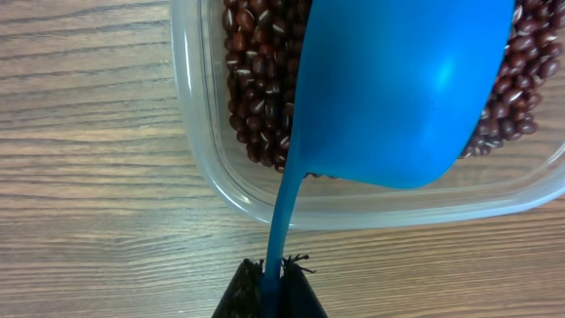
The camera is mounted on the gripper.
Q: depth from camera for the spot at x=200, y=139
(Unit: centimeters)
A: 17.7 centimeters.
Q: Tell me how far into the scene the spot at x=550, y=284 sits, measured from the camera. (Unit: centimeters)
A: 26.1 centimeters.
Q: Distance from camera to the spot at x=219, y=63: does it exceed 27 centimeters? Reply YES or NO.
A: NO.
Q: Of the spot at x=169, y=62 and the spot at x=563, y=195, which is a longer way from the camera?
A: The spot at x=563, y=195.
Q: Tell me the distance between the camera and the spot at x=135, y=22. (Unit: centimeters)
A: 15.0 centimeters.
